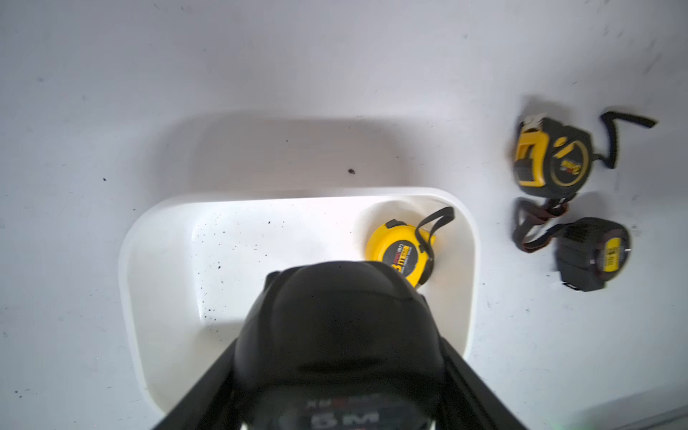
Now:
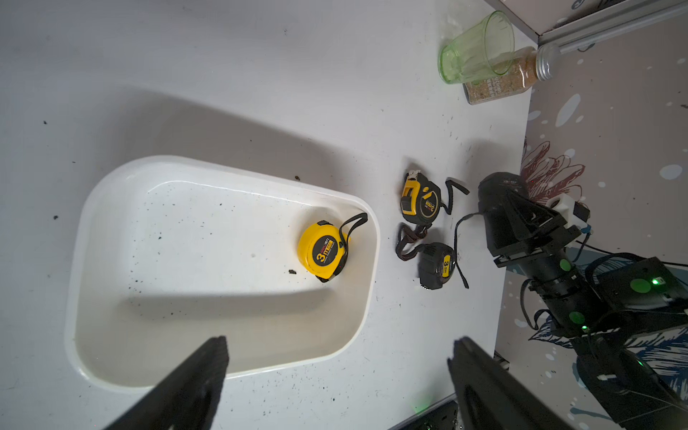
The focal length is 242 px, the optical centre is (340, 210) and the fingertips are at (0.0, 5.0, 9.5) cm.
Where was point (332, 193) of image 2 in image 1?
[397, 190]
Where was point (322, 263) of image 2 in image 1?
[398, 274]
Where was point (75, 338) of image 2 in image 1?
[147, 386]
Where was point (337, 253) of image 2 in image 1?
[418, 260]
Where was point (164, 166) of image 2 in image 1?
[192, 204]
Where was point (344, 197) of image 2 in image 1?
[415, 193]
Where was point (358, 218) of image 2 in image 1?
[440, 216]
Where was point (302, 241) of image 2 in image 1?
[369, 250]
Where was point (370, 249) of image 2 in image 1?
[465, 249]
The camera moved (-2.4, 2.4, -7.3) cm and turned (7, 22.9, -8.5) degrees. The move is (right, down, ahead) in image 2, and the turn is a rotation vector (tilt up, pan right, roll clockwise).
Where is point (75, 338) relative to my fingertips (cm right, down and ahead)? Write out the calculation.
In image 1: (147, 386)
Lens distortion: small
Corrected for the turn = (147, 386) rotated by (-7, -22.9, 8.5) degrees = (-239, 530)
Parallax in x = -239 - 75 = -314 px
Pixels from centre = -239 - 340 = -579 px
Depth = (focal length * move right - pixels from centre * move ahead) / parallax = (242 * (-2.4) - (-579) * (-7.3)) / (-314) = (-580.8 - 4226.7) / (-314) = -4807.5 / (-314) = 15.3 cm
Right of the camera ~ -16.8 cm
Down from the camera ~ 7.6 cm
From the fingertips = (right, down, depth) - fingertips = (-16.8, 7.6, 15.3) - (0.0, 5.0, 9.5) = (-16.8, 2.6, 5.8) cm
Would closing now pinch that exact spot? no
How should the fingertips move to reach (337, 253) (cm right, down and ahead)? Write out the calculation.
In image 1: (418, 260)
Lens distortion: small
Corrected for the turn = (418, 260) rotated by (-7, -22.9, 8.5) degrees = (309, 293)
Parallax in y = 293 - 253 = 40 px
Pixels from centre = 293 - 210 = 83 px
Depth = (focal length * move down - pixels from centre * move ahead) / parallax = (242 * 2.4 - 83 * (-7.3)) / 40 = (580.8 - (-605.9)) / 40 = 1186.7 / 40 = 29.7 cm
Right of the camera ~ -0.3 cm
Down from the camera ~ 4.9 cm
From the fingertips = (right, down, depth) - fingertips = (-0.3, 4.9, 29.7) - (0.0, 5.0, 9.5) = (-0.3, -0.1, 20.2) cm
Would closing now pinch that exact spot? no
